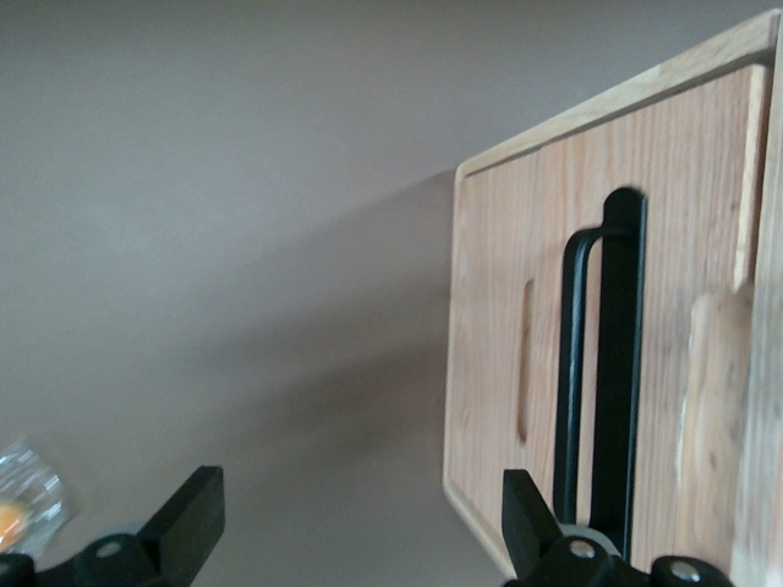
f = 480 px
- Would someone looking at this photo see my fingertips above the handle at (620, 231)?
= no
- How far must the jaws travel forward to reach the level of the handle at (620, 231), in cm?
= 8.2
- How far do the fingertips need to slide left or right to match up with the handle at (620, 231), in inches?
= 4.9 right
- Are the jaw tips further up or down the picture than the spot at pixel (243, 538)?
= up
